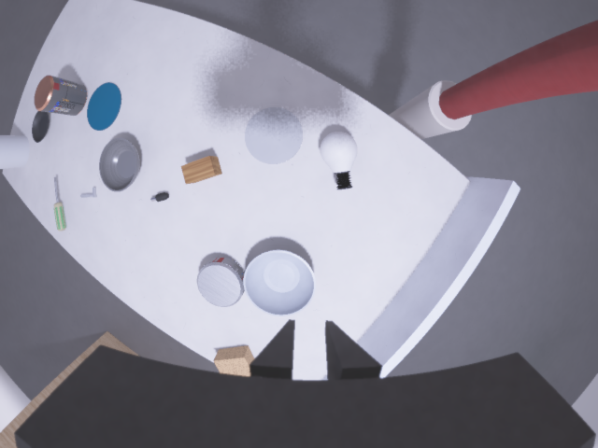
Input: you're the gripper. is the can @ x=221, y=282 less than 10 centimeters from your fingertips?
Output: no
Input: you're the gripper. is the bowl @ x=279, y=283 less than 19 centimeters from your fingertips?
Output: no
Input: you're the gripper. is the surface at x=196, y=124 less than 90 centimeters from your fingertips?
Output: yes
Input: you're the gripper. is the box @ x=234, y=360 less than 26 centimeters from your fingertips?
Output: no
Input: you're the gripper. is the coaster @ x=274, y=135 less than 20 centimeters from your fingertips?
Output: no
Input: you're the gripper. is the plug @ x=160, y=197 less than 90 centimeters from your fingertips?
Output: yes
